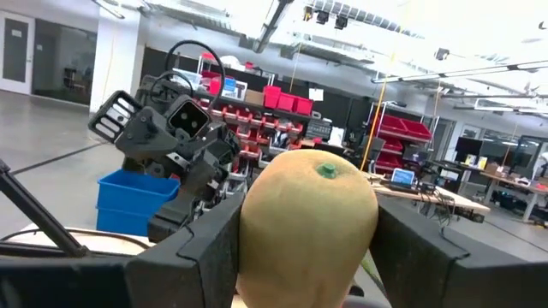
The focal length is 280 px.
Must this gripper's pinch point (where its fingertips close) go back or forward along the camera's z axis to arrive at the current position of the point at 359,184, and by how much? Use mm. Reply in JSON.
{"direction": "back", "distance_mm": 19}

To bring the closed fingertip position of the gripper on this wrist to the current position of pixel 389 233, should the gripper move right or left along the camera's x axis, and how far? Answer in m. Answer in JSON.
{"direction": "right", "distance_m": 0.024}

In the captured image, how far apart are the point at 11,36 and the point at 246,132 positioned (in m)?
5.34

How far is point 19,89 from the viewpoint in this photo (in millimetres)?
4883

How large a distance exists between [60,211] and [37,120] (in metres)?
3.15

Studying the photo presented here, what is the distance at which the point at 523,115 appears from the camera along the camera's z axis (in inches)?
215.84

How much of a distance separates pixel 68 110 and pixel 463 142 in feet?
24.45

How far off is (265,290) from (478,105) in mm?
6854

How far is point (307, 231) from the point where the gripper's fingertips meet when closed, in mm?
29

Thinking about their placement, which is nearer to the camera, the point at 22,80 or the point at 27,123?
the point at 27,123

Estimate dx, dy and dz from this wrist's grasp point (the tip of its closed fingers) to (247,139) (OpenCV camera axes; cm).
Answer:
(-23.2, -13.5, 209.4)

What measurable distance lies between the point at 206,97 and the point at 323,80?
363.7cm

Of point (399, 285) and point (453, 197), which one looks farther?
point (453, 197)

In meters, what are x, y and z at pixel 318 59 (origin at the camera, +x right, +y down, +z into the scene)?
(0.848, -1.863, 5.382)

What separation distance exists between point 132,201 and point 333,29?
4009 mm

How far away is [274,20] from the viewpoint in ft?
13.64

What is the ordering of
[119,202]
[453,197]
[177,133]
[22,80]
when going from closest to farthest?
[177,133]
[119,202]
[453,197]
[22,80]

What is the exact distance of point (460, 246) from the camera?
0.204 ft

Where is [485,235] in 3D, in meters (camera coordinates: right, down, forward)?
(3.203, 1.225, 4.146)

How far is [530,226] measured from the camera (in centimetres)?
490.5

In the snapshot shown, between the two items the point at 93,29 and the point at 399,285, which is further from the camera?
the point at 93,29

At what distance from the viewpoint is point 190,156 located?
1.195ft

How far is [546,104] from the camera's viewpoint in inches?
200.00

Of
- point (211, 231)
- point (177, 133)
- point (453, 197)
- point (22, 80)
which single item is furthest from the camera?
point (22, 80)

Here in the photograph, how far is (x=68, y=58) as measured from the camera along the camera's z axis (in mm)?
4944

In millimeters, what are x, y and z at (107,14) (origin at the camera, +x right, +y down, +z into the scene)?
(-2984, -2477, 4829)

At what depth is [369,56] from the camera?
509.1 centimetres
